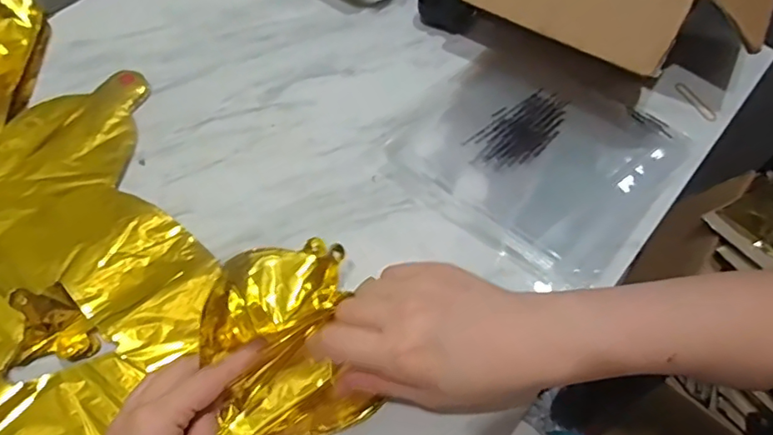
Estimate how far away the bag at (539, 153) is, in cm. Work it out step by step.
Opposite edges: (427, 94), (631, 236)
True size ≈ 22.7 cm
Apparent size = √((631 − 427)² + (236 − 94)²) = 249 px
Focal length ≈ 550 px
Depth = focal length × true size / apparent size = 550 × 22.7 / 249 = 50.1 cm
